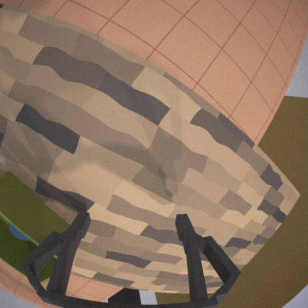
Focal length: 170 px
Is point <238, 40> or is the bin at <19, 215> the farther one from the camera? My answer is point <238, 40>.
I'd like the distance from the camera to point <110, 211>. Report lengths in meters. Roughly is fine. Roughly 0.18 m.
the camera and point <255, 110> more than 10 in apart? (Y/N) N
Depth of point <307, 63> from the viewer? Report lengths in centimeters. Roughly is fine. Point <307, 63> sits about 86 cm away.
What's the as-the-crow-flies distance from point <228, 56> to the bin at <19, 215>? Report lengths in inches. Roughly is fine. About 10 in, straight-line.
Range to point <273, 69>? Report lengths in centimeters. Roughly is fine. Roughly 17 cm from the viewpoint.
